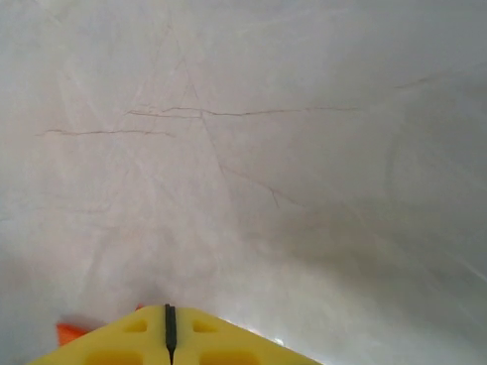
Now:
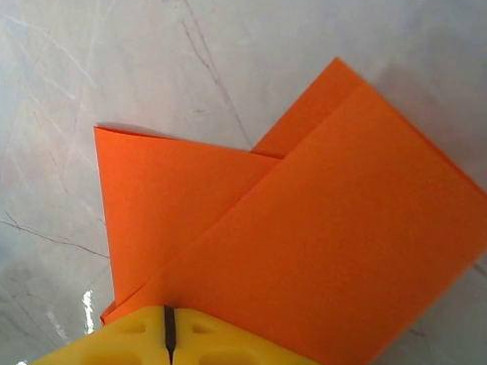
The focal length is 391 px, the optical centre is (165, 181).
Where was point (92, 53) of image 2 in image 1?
[77, 299]
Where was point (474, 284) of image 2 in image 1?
out of view
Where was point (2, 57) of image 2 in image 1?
[30, 282]
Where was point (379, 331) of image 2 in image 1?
out of view
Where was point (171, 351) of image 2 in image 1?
on the gripper
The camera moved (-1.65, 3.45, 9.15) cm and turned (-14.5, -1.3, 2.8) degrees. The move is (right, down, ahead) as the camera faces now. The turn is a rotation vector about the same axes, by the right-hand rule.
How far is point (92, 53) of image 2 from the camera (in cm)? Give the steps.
Same point in image 1: (77, 299)
Lens distortion: small
With the camera's turn undone = (77, 299) rotated by (14.5, 1.3, -2.8) degrees = (93, 200)
Disparity in y = 200 − 53 = 147 px
Pixels from centre = 200 − 181 = 19 px
Depth = (focal length × move down − pixels from centre × move ahead) / disparity = (391 × 3.45 − 19 × 9.15) / 147 = (1348.95 − 173.85) / 147 = 1175.1 / 147 = 8.0 cm
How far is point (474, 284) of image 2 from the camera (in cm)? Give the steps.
Same point in image 1: out of view, so can't triangulate
Estimated depth ≈ 5.2 cm
